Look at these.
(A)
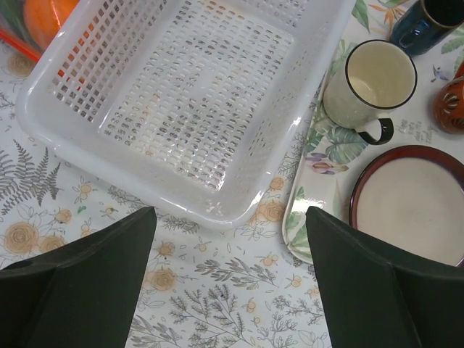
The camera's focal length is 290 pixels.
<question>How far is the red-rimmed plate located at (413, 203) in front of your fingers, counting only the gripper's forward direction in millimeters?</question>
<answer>147 mm</answer>
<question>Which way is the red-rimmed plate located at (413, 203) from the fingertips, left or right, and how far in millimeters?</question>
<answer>right by 256 mm</answer>
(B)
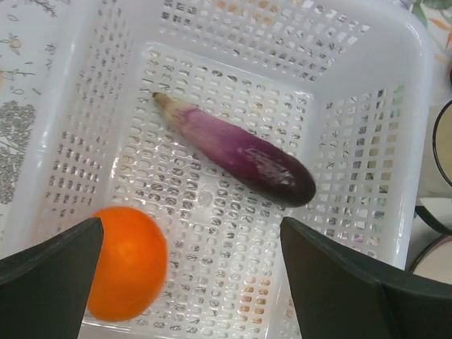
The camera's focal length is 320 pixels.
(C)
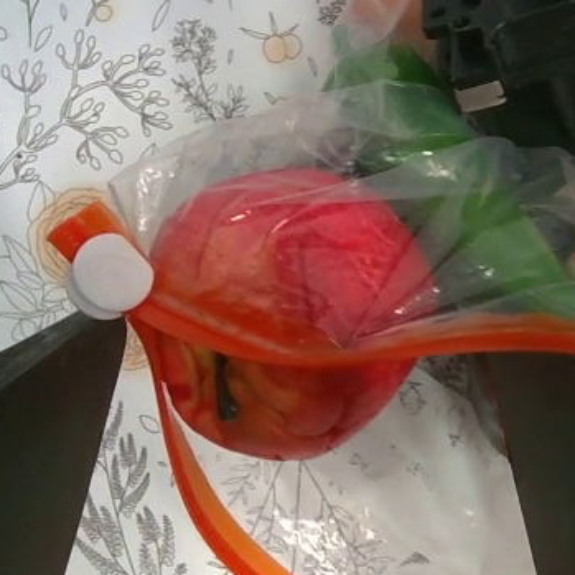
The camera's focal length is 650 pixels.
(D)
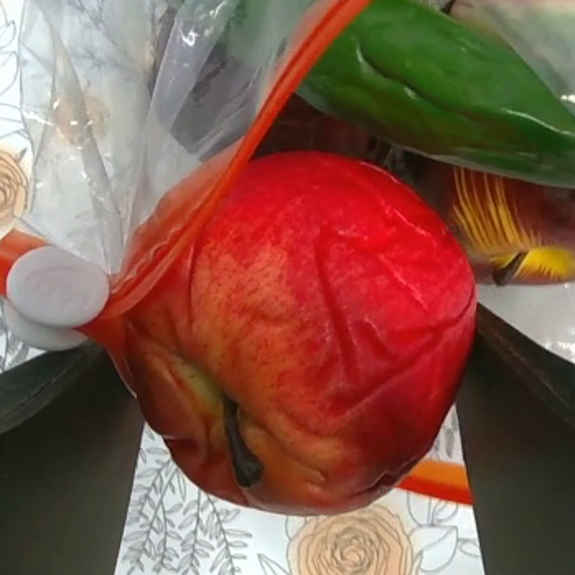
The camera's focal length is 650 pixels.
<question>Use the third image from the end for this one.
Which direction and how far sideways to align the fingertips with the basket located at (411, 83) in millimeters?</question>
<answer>right by 171 mm</answer>
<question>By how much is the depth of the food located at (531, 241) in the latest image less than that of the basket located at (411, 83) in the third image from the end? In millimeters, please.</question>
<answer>94 mm</answer>
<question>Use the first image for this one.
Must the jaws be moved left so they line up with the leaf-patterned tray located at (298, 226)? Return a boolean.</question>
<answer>false</answer>
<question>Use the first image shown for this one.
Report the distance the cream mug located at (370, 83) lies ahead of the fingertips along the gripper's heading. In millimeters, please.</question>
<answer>276 mm</answer>
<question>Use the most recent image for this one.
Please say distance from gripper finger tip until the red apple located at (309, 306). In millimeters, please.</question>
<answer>41 mm</answer>
